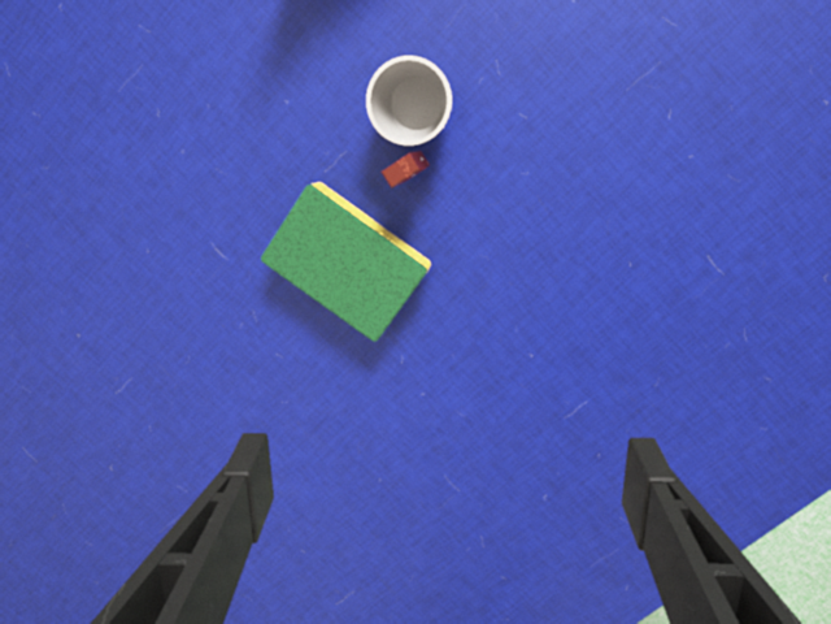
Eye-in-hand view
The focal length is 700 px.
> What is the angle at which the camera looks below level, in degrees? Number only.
74
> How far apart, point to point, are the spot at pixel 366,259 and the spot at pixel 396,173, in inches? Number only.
2.5
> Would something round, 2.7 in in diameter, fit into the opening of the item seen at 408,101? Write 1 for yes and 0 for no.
0
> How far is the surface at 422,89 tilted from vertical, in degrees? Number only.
90
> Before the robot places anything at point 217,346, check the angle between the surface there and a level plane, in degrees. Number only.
0
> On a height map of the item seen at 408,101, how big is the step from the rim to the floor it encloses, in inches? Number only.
1.4
